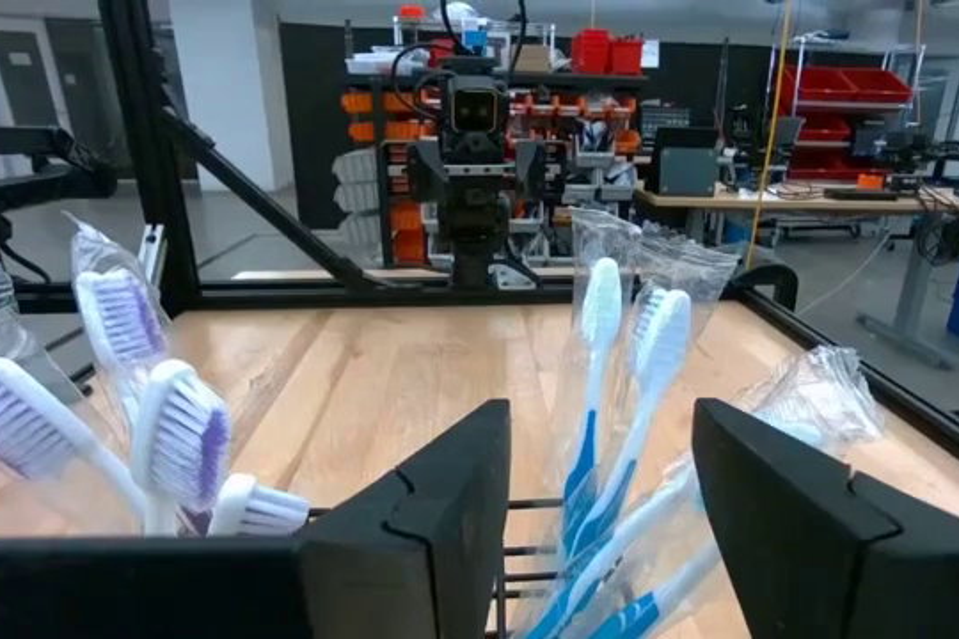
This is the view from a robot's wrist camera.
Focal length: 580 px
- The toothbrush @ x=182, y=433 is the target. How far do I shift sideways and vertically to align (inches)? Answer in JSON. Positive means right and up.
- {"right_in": -3.2, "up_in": -0.2}
